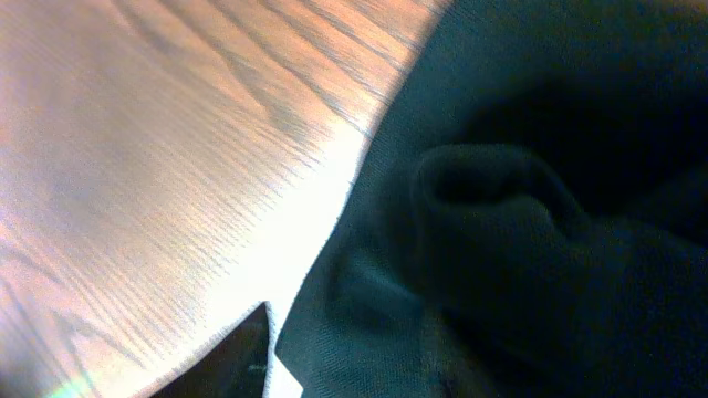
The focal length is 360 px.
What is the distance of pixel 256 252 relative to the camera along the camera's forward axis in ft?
0.57

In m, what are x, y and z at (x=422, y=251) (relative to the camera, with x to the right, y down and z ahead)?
(0.023, 0.018, 0.118)

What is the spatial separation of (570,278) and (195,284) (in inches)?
6.91

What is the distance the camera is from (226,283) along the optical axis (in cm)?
18.5

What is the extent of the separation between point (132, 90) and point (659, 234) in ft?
0.75

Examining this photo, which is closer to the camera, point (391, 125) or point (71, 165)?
point (391, 125)

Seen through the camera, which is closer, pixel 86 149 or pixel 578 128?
pixel 578 128

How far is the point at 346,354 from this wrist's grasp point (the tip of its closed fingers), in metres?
0.06

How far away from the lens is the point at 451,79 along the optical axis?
0.12 metres

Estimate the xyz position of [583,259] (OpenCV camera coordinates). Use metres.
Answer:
(0.066, 0.017, 0.100)

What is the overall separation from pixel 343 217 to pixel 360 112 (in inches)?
1.71

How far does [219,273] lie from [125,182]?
7.6 centimetres

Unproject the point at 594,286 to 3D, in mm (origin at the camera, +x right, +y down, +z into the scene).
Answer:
(67, 25, 98)

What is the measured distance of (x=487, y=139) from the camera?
12.3cm

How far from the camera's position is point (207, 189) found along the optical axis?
177 mm

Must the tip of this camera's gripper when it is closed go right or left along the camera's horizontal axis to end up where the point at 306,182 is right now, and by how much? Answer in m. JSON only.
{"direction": "left", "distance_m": 0.019}

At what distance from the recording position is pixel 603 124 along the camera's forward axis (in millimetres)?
110

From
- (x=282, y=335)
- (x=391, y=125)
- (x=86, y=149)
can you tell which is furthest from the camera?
(x=86, y=149)

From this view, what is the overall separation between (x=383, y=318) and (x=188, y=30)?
6.06 inches

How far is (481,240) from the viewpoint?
105mm

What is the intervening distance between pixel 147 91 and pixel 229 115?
5.2cm

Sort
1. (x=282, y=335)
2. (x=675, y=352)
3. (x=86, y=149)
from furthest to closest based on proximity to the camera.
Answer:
1. (x=86, y=149)
2. (x=282, y=335)
3. (x=675, y=352)

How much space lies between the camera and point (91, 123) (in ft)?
0.66

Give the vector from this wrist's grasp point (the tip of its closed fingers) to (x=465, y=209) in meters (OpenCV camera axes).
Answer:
(0.035, -0.031, 0.013)

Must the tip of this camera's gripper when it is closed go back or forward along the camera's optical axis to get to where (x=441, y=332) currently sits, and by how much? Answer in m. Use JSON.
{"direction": "back", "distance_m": 0.017}

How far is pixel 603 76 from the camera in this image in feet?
0.35

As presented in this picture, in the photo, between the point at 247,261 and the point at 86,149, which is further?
the point at 86,149
